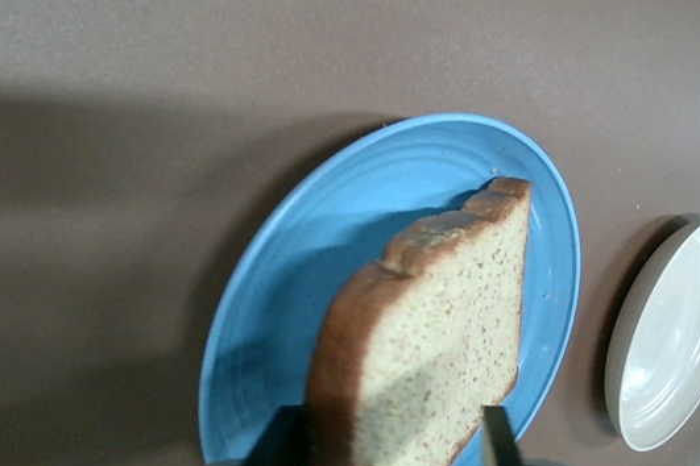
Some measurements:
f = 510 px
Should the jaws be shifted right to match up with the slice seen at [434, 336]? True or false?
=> true
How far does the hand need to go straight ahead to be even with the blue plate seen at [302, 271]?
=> 2.8 centimetres in the pointing direction.
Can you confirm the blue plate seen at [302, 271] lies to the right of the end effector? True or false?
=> false
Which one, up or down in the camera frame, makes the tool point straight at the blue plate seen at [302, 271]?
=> That's a move up.
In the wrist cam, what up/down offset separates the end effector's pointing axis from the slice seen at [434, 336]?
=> Looks like 2.7 centimetres up.
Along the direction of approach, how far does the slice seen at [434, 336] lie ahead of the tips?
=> Looks like 1.5 centimetres.
